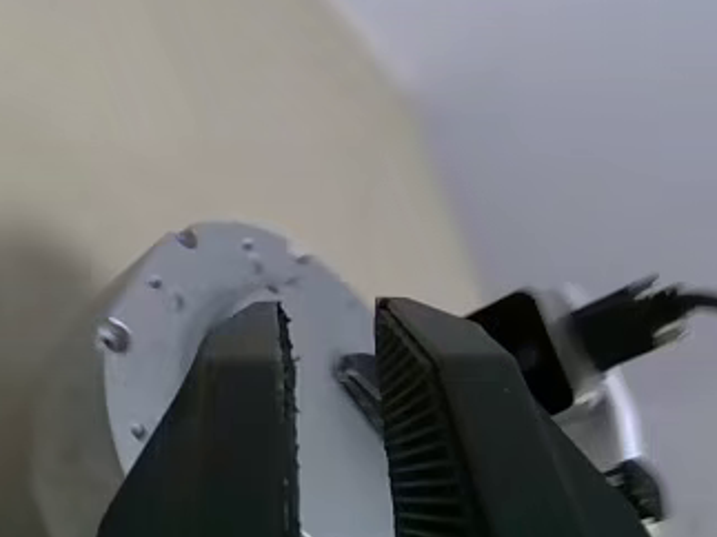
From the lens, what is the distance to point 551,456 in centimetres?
7.1

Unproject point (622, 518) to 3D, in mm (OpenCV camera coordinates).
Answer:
(19, 19, 69)

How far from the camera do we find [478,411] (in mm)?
73

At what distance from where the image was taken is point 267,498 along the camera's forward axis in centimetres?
6.4

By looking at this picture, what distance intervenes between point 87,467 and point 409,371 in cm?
8.6

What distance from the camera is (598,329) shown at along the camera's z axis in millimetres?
282

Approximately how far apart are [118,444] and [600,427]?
17.3cm

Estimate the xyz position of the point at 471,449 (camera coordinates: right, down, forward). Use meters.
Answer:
(0.008, 0.014, 0.069)

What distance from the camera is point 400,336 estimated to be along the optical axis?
88 mm

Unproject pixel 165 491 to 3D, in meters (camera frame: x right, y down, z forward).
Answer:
(-0.015, 0.017, 0.065)

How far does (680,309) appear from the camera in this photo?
28.8 cm

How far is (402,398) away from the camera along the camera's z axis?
0.085 metres

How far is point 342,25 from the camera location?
0.761m

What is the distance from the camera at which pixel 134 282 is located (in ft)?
0.546
